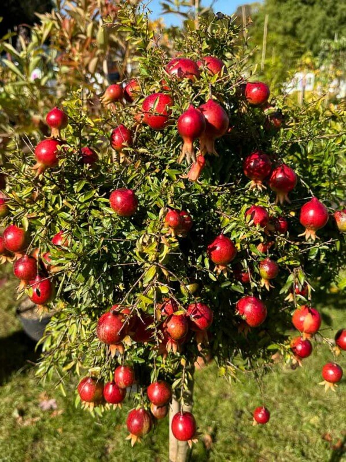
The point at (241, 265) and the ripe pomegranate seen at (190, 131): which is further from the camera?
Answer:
point at (241, 265)
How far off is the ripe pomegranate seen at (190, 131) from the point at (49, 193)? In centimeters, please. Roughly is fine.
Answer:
27
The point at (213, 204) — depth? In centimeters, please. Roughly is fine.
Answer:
87
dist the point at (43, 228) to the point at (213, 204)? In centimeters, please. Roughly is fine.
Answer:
26
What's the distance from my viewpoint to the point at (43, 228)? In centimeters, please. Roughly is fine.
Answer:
84
